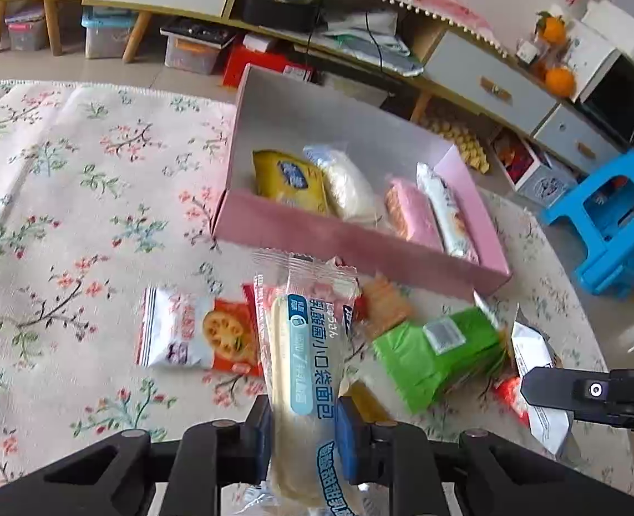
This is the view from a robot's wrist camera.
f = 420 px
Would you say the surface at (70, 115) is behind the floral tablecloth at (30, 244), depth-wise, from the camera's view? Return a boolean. true
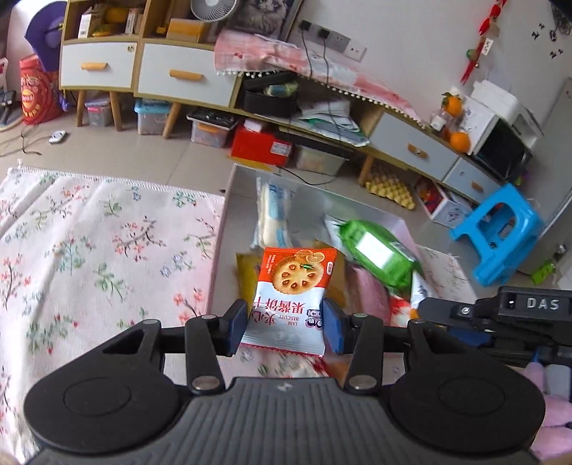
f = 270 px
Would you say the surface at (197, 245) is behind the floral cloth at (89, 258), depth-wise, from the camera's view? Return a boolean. true
